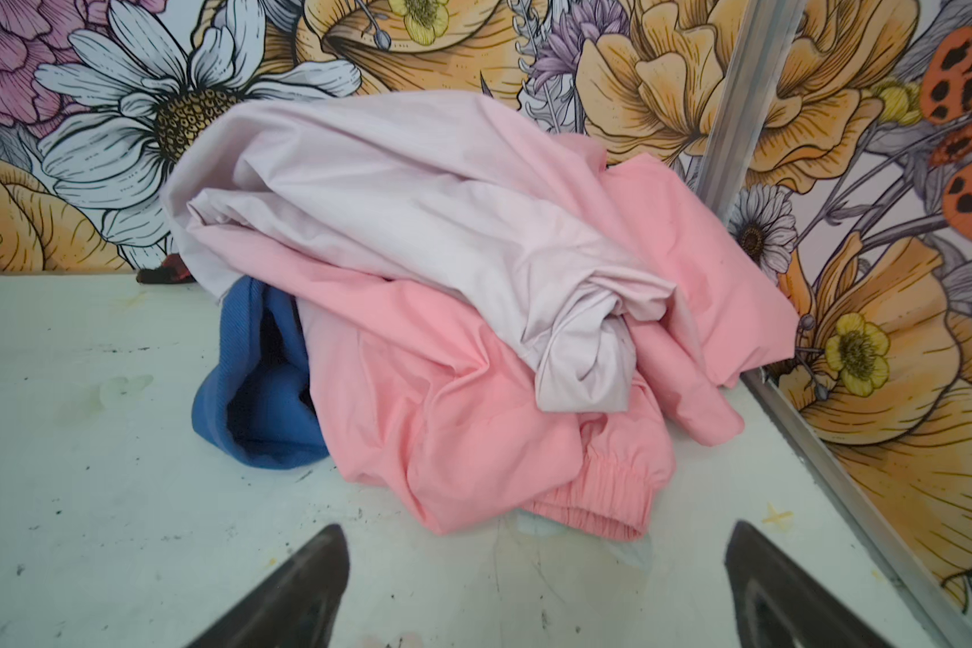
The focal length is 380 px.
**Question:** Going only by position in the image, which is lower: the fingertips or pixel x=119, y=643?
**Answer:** Pixel x=119, y=643

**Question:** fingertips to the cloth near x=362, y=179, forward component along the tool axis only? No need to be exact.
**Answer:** Approximately 195 millimetres

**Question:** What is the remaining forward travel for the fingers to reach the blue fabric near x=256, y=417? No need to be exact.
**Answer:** Approximately 140 millimetres

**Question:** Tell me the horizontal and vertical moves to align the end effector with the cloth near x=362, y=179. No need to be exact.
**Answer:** Left: 107 millimetres, up: 54 millimetres

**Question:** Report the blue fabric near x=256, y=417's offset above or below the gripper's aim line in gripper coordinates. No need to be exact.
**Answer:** Down: 78 millimetres

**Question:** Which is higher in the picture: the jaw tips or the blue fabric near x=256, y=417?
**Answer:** The blue fabric near x=256, y=417

